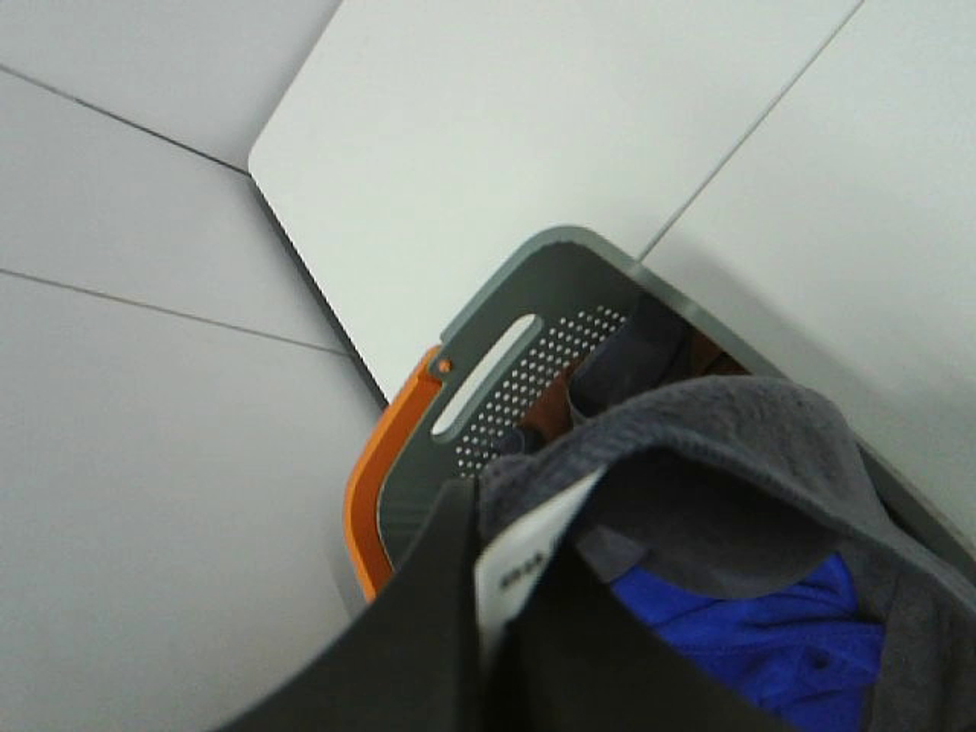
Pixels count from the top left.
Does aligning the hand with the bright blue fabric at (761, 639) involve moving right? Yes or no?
Yes

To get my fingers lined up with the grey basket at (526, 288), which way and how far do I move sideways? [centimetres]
Laterally, the grey basket at (526, 288) lies away from the gripper tips by 3.1 centimetres to the right.

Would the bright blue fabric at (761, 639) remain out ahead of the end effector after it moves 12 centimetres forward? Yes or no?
Yes

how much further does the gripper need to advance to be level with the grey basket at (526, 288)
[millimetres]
Only counting the approach direction, the grey basket at (526, 288) is forward of the fingertip plane by 344 millimetres.

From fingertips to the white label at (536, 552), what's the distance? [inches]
The white label at (536, 552) is located 1.2 inches from the end effector's fingertips.

